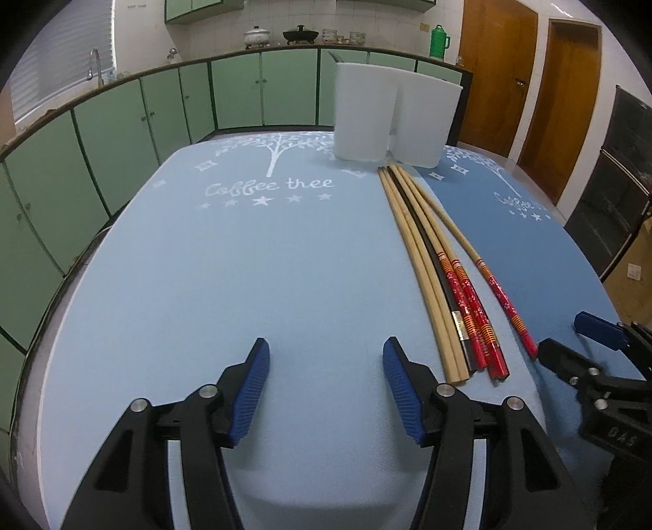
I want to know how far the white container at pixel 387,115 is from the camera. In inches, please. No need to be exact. 9 in.
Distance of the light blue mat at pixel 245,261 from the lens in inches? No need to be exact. 7 in.
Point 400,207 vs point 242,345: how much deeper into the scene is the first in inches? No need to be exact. 3 in.
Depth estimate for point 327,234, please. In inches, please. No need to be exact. 7 in.
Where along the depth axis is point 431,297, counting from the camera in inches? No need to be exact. 6 in.
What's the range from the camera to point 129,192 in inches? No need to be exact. 42 in.
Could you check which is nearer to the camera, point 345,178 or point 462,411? Point 462,411.
